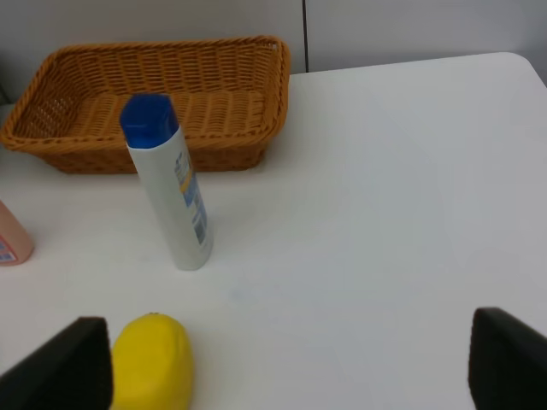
The point at (66, 109) farther than the tube at (167, 183) by?
=> 24.8 cm
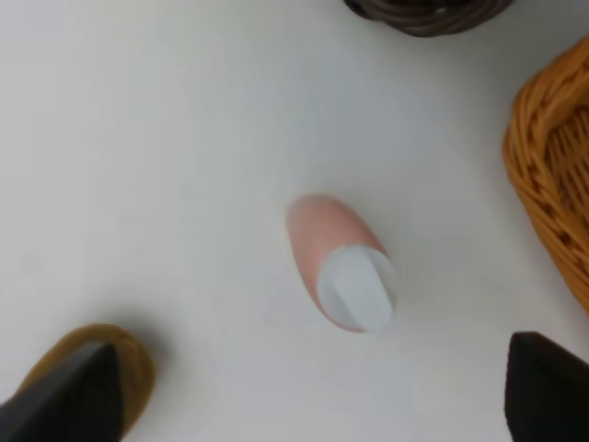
The point at (479, 245) farther than the bottle at (342, 267) by?
=> 11.0 cm
